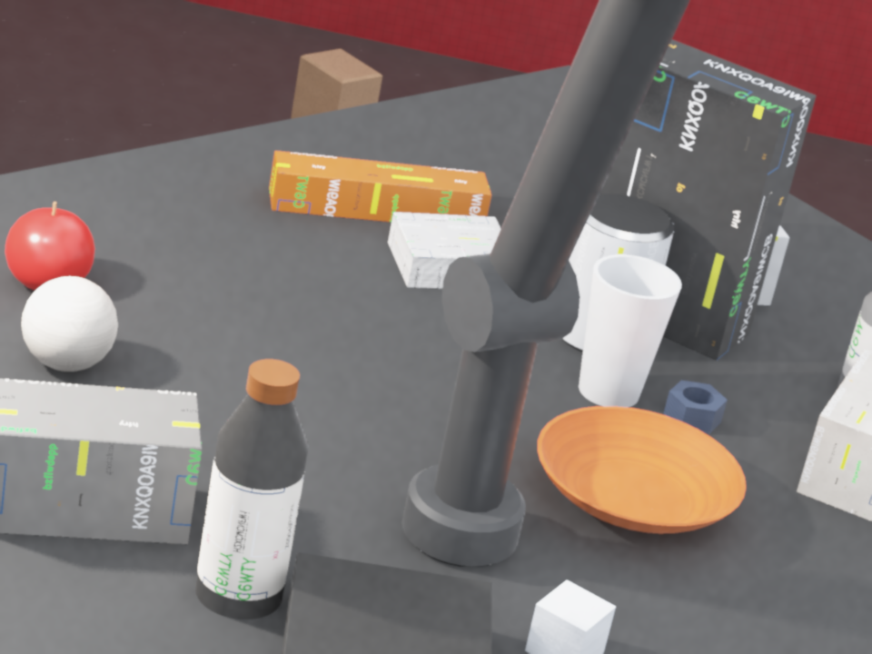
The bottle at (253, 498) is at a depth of 1.33 metres.
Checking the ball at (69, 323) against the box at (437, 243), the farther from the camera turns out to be the box.
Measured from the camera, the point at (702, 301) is 1.75 metres away.
